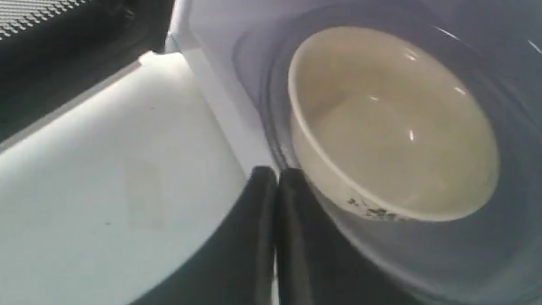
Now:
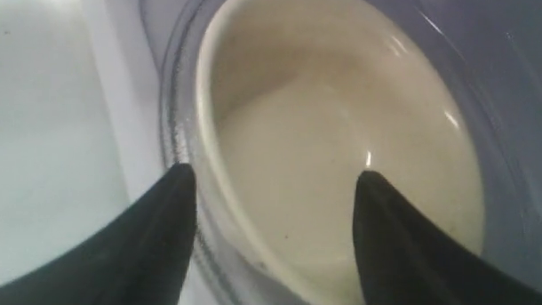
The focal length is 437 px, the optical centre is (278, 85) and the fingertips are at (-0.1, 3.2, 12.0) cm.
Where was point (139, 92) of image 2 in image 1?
[248, 123]
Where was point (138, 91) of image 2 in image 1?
[247, 123]
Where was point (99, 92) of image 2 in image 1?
[217, 133]
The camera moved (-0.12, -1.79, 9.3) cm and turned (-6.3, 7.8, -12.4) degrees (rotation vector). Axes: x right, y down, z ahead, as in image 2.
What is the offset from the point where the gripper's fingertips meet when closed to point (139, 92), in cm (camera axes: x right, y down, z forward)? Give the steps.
In image 1: (248, 123)
Lens distortion: small
Without the rotation = (248, 123) rotated by (6.3, -7.8, 12.4) degrees = (185, 61)
Disparity in x = 185 - 139 = 46 px
Pixels from centre = 185 - 278 = -93 px
Depth = (focal length × move right - pixels from centre × move ahead) / disparity = (437 × (-0.12) - (-93) × 9.3) / 46 = (-52.44 - (-864.9)) / 46 = 812.46 / 46 = 17.7 cm
Right of the camera = (x - centre x) × depth / focal length = (139 - 278) × 17.7 / 437 = -5.6 cm
Down from the camera = (y - centre y) × depth / focal length = (92 - 85) × 17.7 / 437 = 0.3 cm
From the fingertips = (right, down, depth) - fingertips = (-5.6, 0.3, 17.7) - (-0.1, 3.2, 12.0) = (-5.5, -2.9, 5.7) cm
Between the fingers? no
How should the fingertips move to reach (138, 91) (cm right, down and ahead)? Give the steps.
In image 1: (247, 123)
Lens distortion: small
Without the rotation = (247, 123) rotated by (6.3, -7.8, 12.4) degrees = (184, 61)
Disparity in x = 184 - 138 = 46 px
Pixels from centre = 184 - 278 = -94 px
Depth = (focal length × move right - pixels from centre × move ahead) / disparity = (437 × (-0.12) - (-94) × 9.3) / 46 = (-52.44 - (-874.2)) / 46 = 821.76 / 46 = 17.9 cm
Right of the camera = (x - centre x) × depth / focal length = (138 - 278) × 17.9 / 437 = -5.7 cm
Down from the camera = (y - centre y) × depth / focal length = (91 - 85) × 17.9 / 437 = 0.2 cm
From the fingertips = (right, down, depth) - fingertips = (-5.7, 0.2, 17.9) - (-0.1, 3.2, 12.0) = (-5.6, -3.0, 5.9) cm
Between the fingers? no
